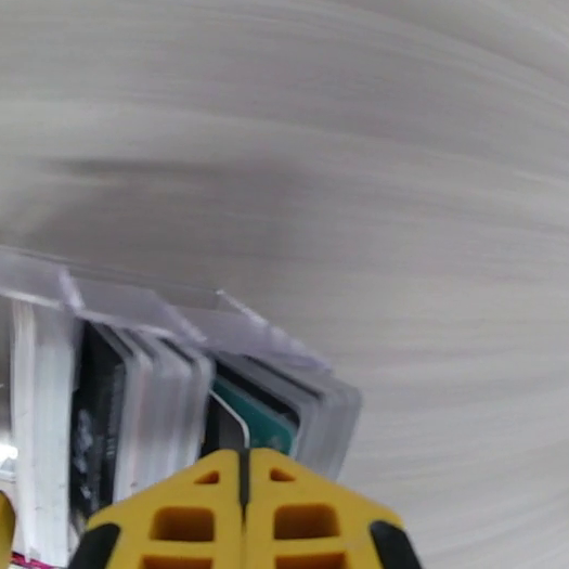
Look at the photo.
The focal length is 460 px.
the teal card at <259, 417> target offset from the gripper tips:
Left by 0.0 cm, up by 0.5 cm, forward by 1.2 cm
